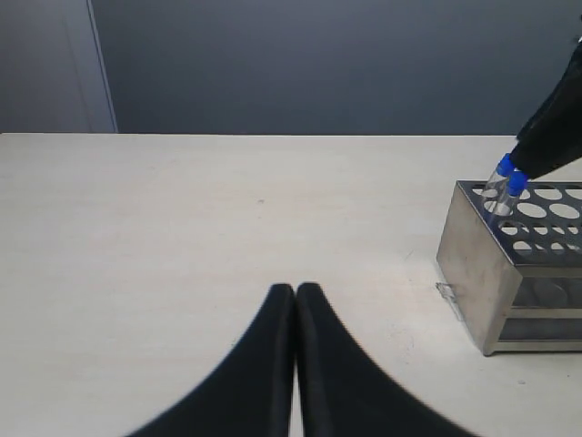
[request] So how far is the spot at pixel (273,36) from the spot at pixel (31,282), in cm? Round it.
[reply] 67 cm
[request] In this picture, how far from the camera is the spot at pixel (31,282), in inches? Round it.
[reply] 16 in
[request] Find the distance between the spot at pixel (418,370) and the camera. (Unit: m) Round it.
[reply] 0.33 m
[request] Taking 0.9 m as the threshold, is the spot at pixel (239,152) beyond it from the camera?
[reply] no
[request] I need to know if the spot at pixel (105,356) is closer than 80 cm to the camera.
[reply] yes
